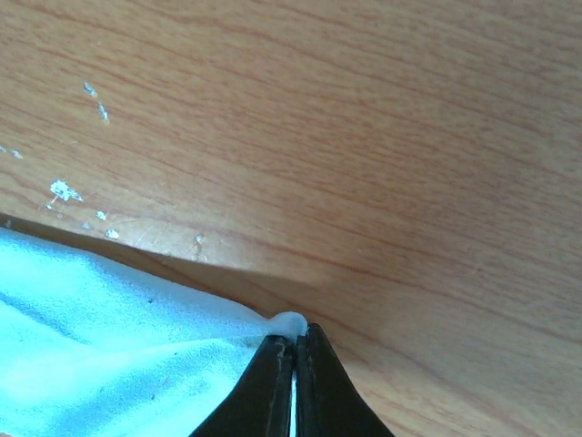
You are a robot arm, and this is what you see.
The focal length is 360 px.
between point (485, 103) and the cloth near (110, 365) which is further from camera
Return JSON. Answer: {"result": "cloth near (110, 365)"}
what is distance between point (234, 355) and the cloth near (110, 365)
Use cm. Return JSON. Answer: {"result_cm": 3.9}
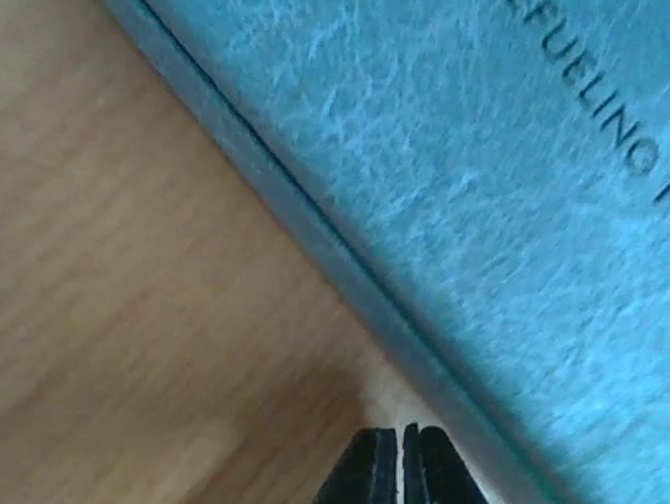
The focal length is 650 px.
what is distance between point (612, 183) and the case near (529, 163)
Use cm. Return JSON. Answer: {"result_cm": 1.1}
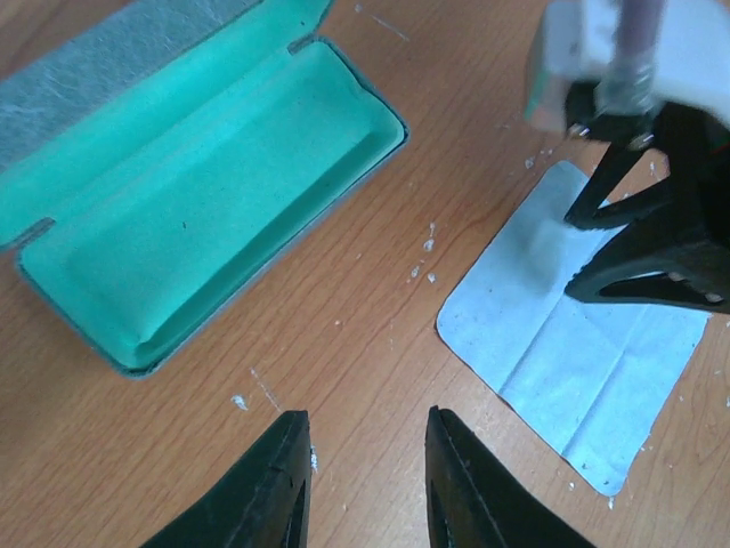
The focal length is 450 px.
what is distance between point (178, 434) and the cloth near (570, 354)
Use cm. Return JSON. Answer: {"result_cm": 19.8}
